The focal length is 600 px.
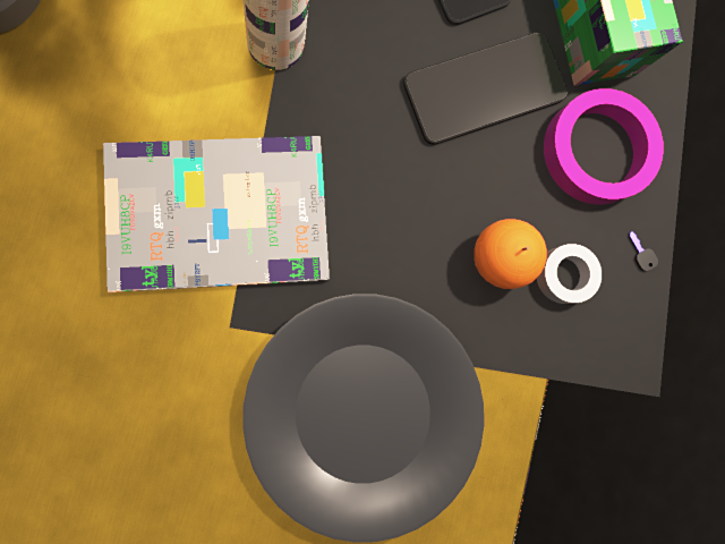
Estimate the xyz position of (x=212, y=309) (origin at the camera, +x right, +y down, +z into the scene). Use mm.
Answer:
(-133, 34, 524)

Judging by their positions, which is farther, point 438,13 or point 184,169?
point 438,13

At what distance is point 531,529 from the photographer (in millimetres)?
1228

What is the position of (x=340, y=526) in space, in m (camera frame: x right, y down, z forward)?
(-0.019, 0.215, 0.506)

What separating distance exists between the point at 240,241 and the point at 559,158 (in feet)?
0.985

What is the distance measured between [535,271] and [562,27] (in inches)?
10.03

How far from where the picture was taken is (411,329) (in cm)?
53.5

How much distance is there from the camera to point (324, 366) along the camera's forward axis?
52.8cm

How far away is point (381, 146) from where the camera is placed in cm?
56.1

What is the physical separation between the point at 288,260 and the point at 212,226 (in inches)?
2.88

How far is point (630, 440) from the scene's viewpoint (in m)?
1.000

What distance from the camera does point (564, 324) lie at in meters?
0.569

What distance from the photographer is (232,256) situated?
521 millimetres

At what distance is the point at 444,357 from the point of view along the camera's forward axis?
1.759 feet

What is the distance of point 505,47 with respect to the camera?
22.87 inches

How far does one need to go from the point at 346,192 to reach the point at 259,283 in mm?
116

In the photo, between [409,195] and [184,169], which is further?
[409,195]

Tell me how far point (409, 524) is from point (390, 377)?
4.87 inches

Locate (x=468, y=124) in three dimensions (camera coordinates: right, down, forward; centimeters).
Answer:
(9.9, -13.9, 56.7)

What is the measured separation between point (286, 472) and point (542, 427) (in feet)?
3.044
